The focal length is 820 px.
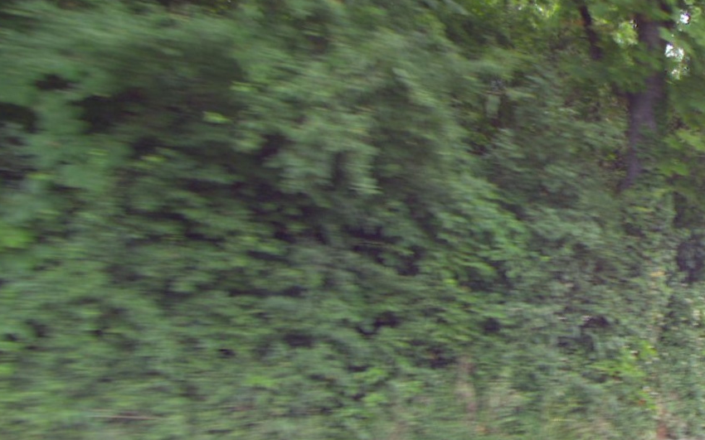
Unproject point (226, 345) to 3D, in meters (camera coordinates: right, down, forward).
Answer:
(-0.93, 0.92, 6.24)

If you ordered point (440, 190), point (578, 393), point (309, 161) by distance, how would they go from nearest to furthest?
point (309, 161), point (440, 190), point (578, 393)

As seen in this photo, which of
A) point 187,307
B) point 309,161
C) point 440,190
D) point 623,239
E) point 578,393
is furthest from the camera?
point 623,239

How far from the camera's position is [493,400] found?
705cm

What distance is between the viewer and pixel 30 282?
538cm

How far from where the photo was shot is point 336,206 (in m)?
6.25

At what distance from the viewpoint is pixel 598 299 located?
25.7ft

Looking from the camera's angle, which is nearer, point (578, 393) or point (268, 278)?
point (268, 278)

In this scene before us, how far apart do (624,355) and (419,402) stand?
2562 mm

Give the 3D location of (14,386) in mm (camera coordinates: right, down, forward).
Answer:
(-2181, 1054, 5510)

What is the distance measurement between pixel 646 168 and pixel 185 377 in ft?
17.0

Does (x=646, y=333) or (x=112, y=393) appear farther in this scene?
(x=646, y=333)

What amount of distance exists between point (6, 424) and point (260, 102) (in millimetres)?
2550

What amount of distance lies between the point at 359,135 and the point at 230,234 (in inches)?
47.0

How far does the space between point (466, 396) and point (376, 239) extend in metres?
1.56

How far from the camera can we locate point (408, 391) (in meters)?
6.82

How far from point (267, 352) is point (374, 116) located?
1895 millimetres

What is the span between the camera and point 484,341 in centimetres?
725

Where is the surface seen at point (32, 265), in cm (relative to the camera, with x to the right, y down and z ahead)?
(-216, 32, 586)

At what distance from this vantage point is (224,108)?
219 inches

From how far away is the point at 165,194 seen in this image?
591cm

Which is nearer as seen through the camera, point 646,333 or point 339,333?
point 339,333

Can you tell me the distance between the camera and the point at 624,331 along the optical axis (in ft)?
26.9
